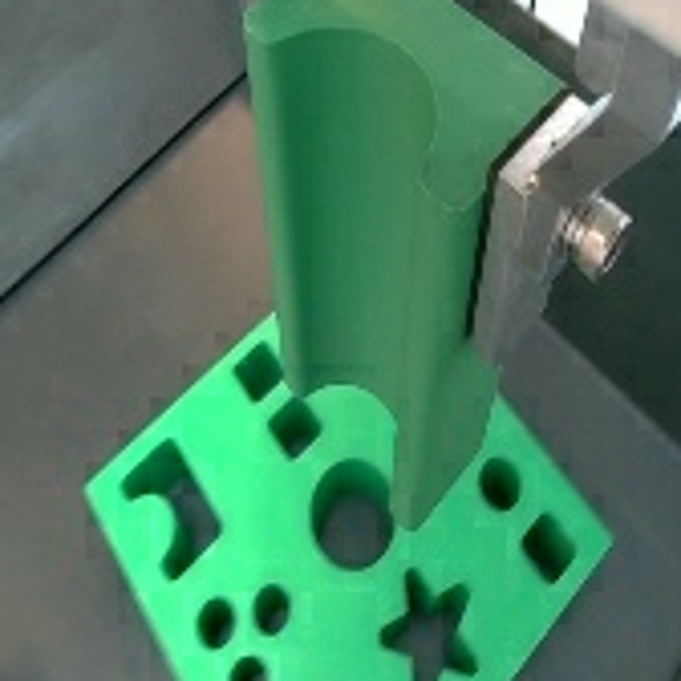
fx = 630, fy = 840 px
The surface at (314, 314) is how far from the camera?
Answer: Somewhere near 0.182 m.
The surface at (557, 460) is how far from the camera?
Answer: Somewhere near 0.444 m.
The surface at (111, 6) is how far from the camera?
Answer: Somewhere near 0.534 m.
The surface at (245, 196) is how far from the camera?
Answer: Somewhere near 0.542 m.
The surface at (476, 464) is how far from the camera?
Answer: Somewhere near 0.393 m.
The surface at (456, 589) is how far from the camera?
Answer: Somewhere near 0.372 m.
Camera distance of the surface at (253, 176)?
Answer: It's about 0.550 m away.
